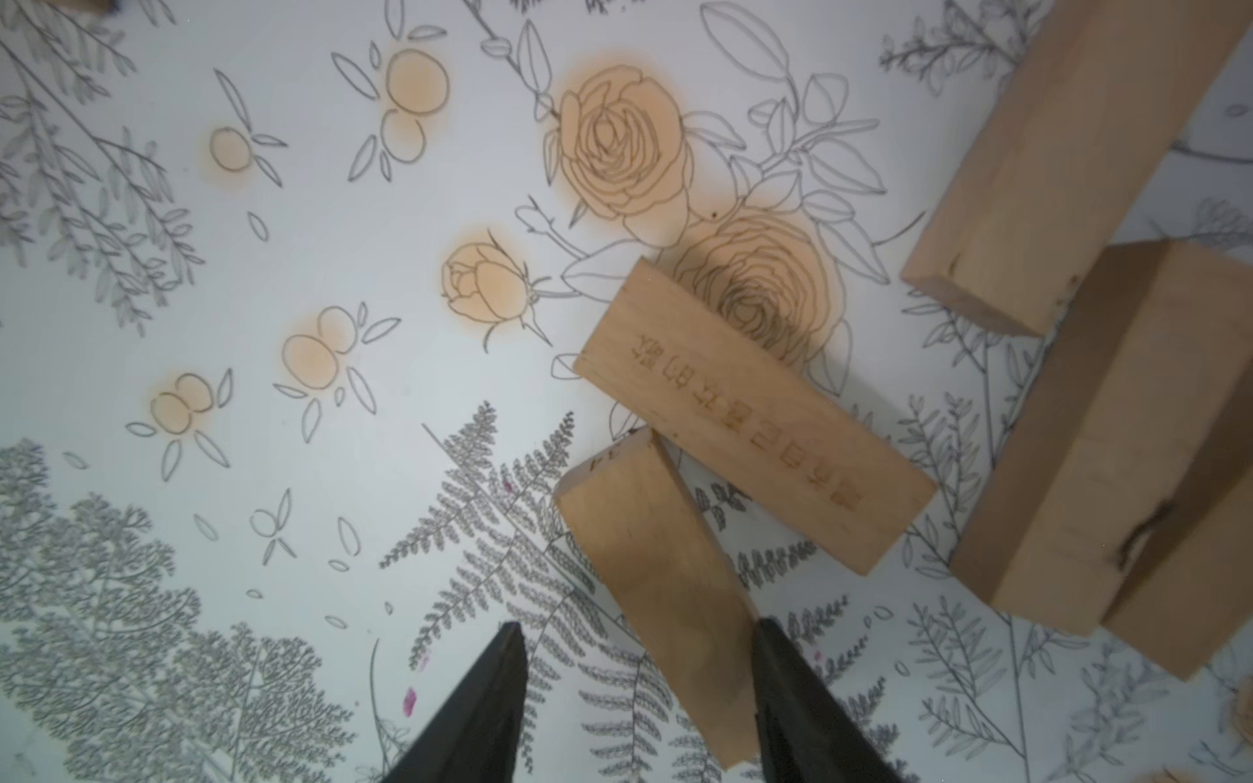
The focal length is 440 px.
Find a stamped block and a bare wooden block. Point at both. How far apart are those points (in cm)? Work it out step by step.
Stamped block: at (754, 425), depth ≈ 8.9 cm
Bare wooden block: at (652, 575), depth ≈ 9.6 cm
Difference in the image plane ≈ 3.7 cm
Depth difference = 9.6 − 8.9 = 0.7 cm
Straight-line distance = √(difference in the image plane² + depth difference²) = √(3.7² + 0.7²) = 3.8 cm
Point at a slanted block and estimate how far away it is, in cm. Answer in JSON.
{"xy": [1071, 163], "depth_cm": 7.9}
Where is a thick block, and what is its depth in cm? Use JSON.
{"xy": [1120, 441], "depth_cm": 8.9}
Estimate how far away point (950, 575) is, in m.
0.111
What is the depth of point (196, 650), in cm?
11.9
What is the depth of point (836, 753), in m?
0.062
